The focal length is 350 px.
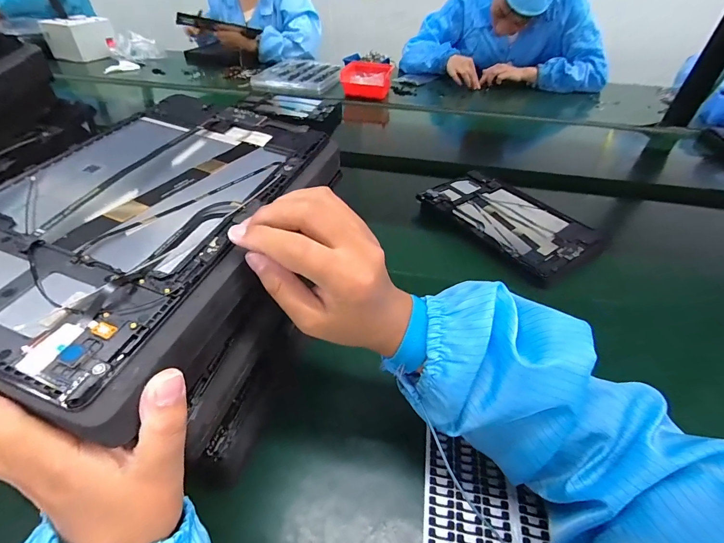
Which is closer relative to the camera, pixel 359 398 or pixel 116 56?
pixel 359 398

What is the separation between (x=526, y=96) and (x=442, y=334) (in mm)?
1317

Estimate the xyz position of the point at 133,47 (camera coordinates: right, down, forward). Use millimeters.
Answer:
(-733, -717, 1135)

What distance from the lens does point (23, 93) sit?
0.941ft

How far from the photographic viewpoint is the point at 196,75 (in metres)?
1.092

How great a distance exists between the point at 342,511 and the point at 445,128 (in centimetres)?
143.1

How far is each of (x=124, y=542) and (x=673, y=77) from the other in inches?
55.01

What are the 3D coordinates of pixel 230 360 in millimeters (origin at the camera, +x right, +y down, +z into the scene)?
(-80, 54, 216)

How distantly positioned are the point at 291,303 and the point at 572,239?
0.469m

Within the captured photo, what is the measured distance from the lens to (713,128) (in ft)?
2.868

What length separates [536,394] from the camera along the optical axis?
200mm

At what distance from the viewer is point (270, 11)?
3.958 feet

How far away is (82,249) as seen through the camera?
185 millimetres

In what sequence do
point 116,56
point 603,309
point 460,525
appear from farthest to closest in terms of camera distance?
point 116,56
point 603,309
point 460,525

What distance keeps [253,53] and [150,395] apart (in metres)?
1.308

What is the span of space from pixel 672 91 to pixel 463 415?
121.6 cm

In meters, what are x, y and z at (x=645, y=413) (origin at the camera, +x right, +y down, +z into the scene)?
(0.173, 0.087, 0.216)

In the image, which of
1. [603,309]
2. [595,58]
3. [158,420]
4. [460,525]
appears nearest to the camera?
[158,420]

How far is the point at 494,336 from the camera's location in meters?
0.220

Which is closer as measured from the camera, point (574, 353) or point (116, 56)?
point (574, 353)

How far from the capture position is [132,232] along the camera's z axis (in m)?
0.199

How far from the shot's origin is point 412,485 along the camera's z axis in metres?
0.292
